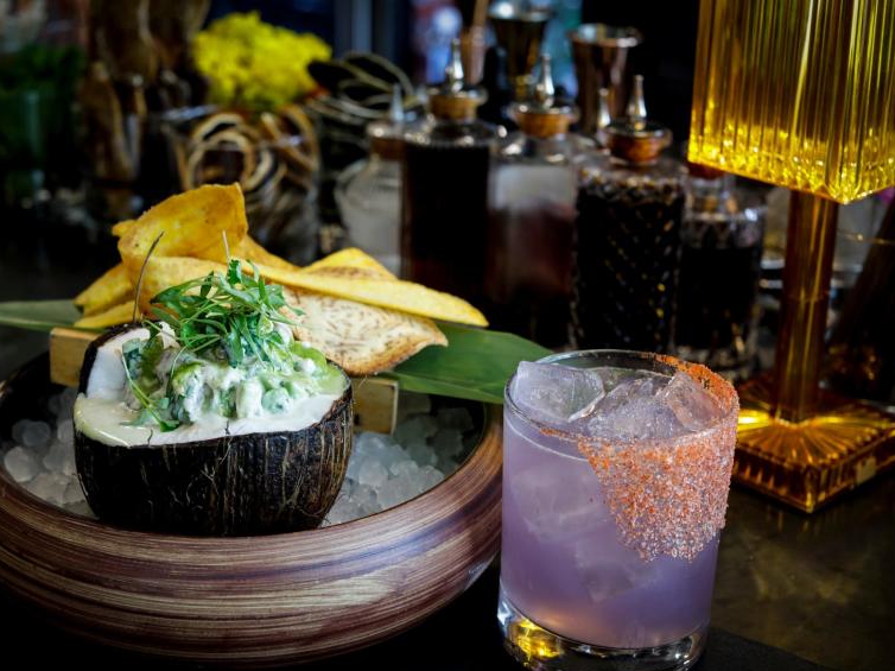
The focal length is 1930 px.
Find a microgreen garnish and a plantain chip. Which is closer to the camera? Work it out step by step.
Microgreen garnish: pixel (209, 336), depth ~ 77.4 cm
Plantain chip: pixel (324, 286), depth ~ 90.2 cm
Depths: 77.4 < 90.2
Answer: microgreen garnish
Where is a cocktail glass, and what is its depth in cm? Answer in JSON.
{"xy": [613, 526], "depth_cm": 75.4}
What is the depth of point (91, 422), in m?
0.772
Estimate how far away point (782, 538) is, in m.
0.919
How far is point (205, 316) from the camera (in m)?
0.781
